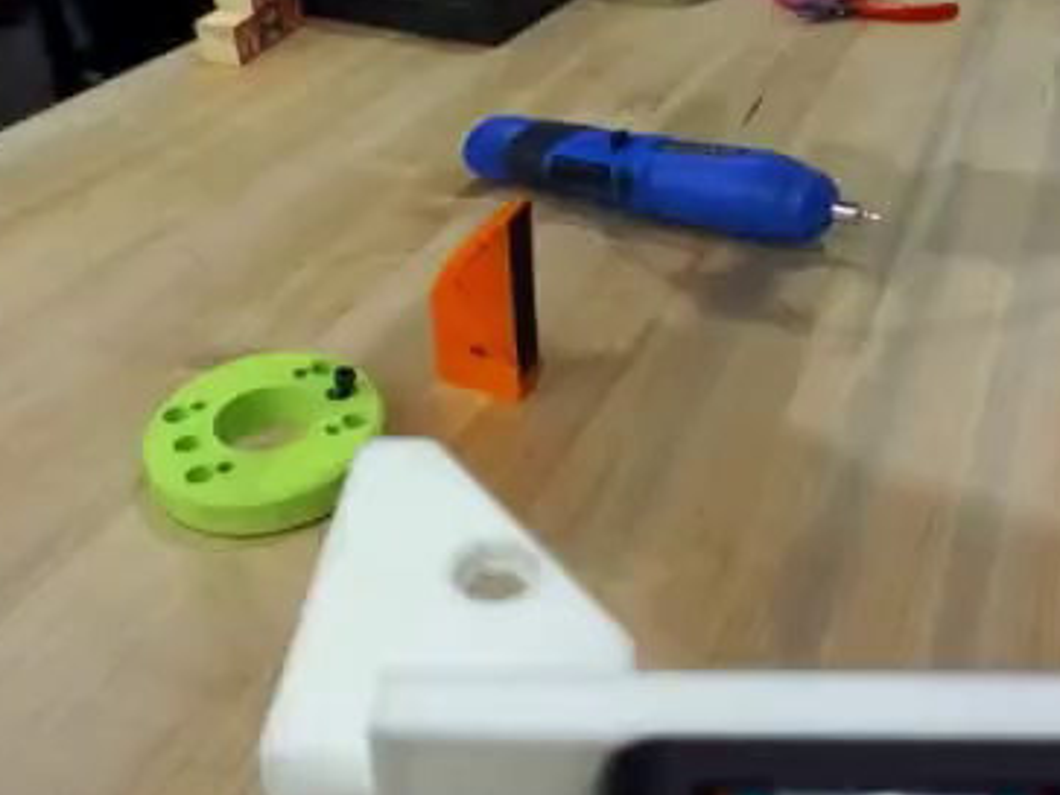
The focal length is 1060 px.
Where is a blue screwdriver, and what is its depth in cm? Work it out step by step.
Position in the image: (746, 194)
Edges: (467, 152), (868, 211)
Apparent span = √((868 − 467)² + (211 − 152)²) = 405 px
Real span ≈ 21.8 cm
Depth = focal length × real span ÷ apparent span = 1060 × 21.8 ÷ 405 = 57.1 cm
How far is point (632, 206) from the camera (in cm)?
55.4
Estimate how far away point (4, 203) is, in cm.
58.2
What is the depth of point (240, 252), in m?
0.540
